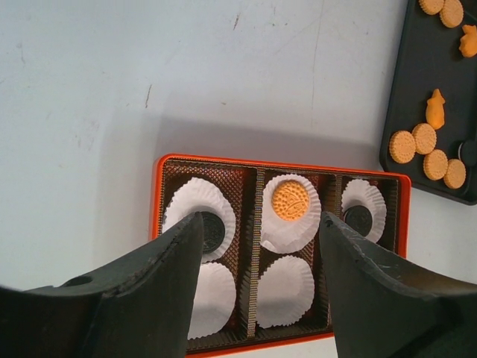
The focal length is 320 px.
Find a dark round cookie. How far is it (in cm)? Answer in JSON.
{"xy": [358, 215], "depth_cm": 43.7}
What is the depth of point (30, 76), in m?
0.299
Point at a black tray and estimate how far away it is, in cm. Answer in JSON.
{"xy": [432, 65], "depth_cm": 51.6}
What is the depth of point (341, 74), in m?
0.444
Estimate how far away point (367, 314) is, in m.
0.079
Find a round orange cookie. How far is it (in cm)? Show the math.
Location: (289, 199)
Opposite edges: (290, 180), (290, 220)
Span in the image = 220 - 180 = 40 px
Actual span ~ 4.9 cm
Distance = focal length * actual span / span in the image = 320 * 4.9 / 40 = 39.2 cm
